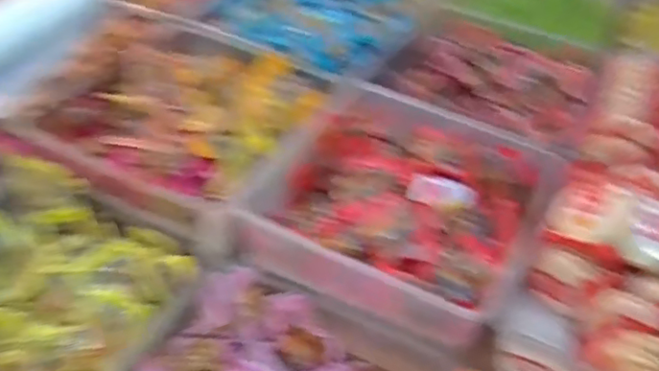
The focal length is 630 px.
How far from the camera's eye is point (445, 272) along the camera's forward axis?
0.67m

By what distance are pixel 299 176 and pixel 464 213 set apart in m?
0.21

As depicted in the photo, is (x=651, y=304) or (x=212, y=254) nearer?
(x=651, y=304)

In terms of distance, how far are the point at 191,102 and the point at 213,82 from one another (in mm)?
46

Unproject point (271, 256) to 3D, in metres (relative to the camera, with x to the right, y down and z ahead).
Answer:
(-0.063, 0.079, 0.710)

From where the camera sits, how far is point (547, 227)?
64.8 centimetres

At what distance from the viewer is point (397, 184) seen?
0.73 metres

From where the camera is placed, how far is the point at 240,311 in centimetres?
71.1

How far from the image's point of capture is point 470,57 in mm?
954

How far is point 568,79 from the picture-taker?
34.53 inches

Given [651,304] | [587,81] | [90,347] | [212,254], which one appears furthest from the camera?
[587,81]

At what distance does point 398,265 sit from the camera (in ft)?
2.14

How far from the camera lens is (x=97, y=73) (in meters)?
0.83

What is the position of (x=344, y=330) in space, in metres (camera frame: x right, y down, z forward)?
(0.018, 0.161, 0.703)

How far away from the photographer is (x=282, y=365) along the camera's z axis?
0.70 metres

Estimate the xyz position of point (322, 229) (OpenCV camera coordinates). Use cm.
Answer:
(-0.7, 5.0, 71.3)

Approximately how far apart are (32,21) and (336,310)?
585mm

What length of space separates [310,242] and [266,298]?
90 mm

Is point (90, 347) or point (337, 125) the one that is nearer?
point (90, 347)

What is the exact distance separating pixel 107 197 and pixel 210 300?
176mm

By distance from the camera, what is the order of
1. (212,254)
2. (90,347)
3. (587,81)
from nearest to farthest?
1. (90,347)
2. (212,254)
3. (587,81)

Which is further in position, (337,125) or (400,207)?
(337,125)

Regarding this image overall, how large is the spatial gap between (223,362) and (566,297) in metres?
0.37
